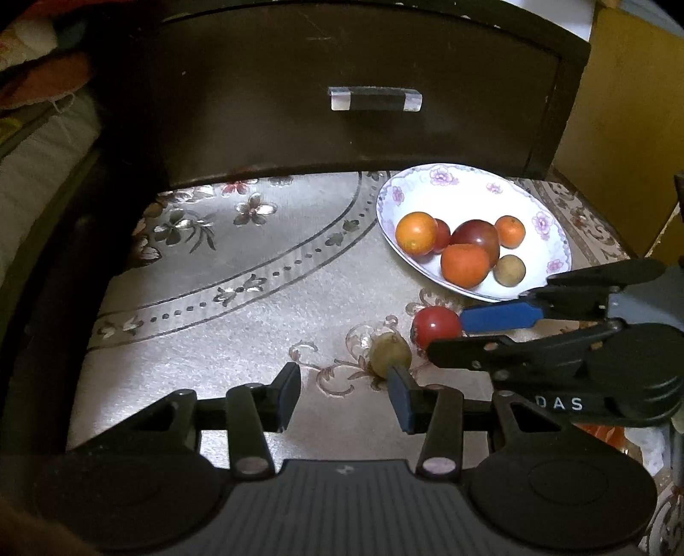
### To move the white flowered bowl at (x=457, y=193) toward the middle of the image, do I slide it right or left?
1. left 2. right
1

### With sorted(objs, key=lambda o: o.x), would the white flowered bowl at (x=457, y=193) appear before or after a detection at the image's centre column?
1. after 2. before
1

